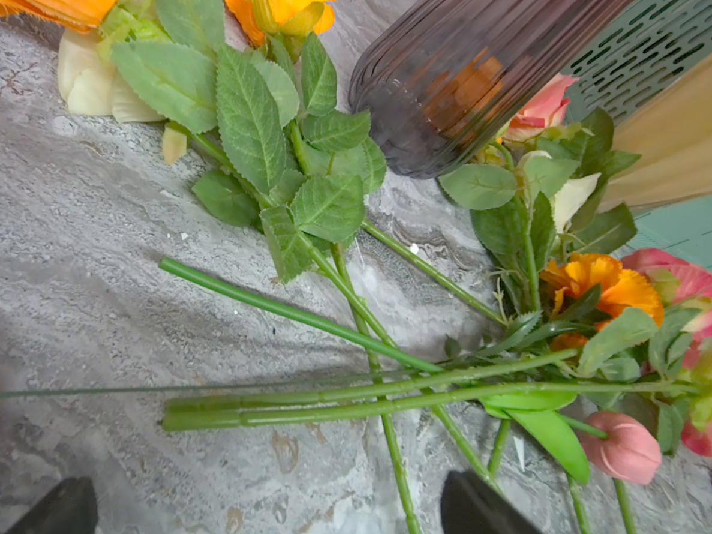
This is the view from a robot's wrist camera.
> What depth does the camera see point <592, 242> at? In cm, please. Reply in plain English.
Point <592, 242> sits 34.7 cm from the camera.
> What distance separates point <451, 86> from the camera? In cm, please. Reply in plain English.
In this image, the depth of point <451, 86> is roughly 25.2 cm.
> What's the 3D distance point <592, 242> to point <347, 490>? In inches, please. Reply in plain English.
Taking depth into account, point <592, 242> and point <347, 490> are 10.3 in apart.
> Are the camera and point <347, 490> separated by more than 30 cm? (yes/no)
No
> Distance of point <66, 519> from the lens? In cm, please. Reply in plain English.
In this image, the depth of point <66, 519> is roughly 7.2 cm.
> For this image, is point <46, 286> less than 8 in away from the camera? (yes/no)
Yes
